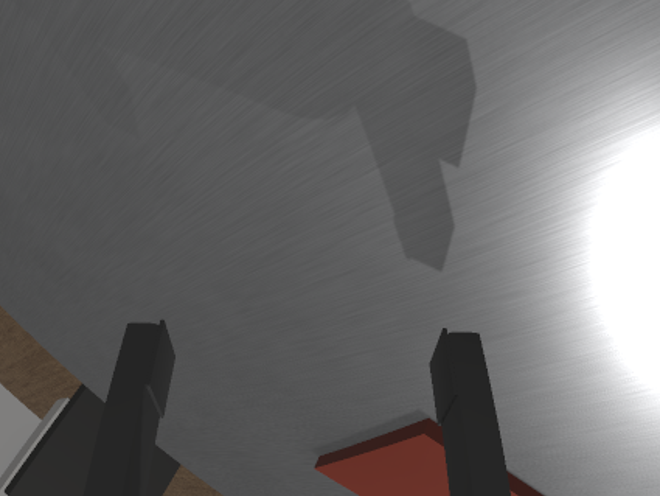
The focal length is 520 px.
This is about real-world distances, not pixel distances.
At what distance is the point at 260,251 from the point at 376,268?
0.040 metres

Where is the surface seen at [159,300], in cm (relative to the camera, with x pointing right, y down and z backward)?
(-7.4, 2.3, -21.3)

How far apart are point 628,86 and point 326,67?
0.068 m

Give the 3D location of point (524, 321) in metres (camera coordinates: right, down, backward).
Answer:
(0.058, 0.021, -0.145)

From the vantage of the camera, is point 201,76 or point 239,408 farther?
point 239,408

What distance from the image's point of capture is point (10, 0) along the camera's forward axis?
0.435 feet

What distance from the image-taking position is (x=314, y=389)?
0.699 feet

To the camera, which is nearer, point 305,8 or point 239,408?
point 305,8

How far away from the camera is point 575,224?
0.389 feet

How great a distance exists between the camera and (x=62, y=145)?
0.557 feet

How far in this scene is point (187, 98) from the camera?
137 mm

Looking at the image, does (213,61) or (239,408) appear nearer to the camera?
(213,61)

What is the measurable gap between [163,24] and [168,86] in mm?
19

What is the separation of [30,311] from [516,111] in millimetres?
305

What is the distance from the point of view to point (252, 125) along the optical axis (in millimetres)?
135

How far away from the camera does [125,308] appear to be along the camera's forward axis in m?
0.231

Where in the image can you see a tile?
[415,478]

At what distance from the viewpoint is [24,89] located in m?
0.158
